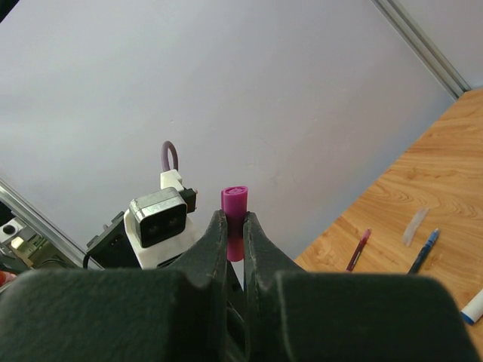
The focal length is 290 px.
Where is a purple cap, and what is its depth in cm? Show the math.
Location: (234, 196)
Opposite edges: (234, 186), (234, 261)
Size in pixels = 261 - 186 = 75 px
True size ≈ 3.5 cm
Depth = focal length × true size / size in pixels = 290 × 3.5 / 75 = 13.5 cm
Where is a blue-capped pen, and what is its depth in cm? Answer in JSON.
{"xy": [421, 256], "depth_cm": 44.3}
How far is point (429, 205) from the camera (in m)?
0.53
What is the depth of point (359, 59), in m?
0.76
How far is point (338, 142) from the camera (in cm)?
78.2
